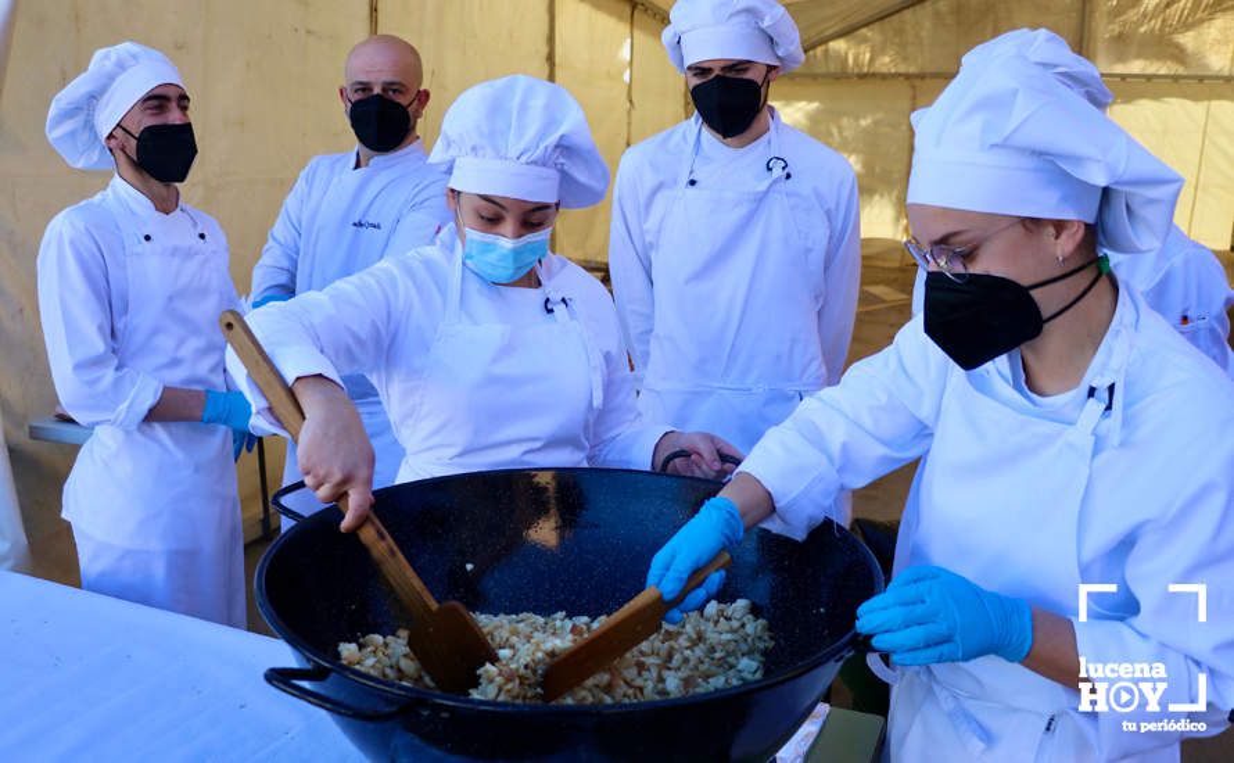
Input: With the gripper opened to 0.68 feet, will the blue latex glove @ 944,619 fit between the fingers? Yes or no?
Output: yes
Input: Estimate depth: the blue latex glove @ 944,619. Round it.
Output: The image puts the blue latex glove @ 944,619 at a depth of 4 feet.
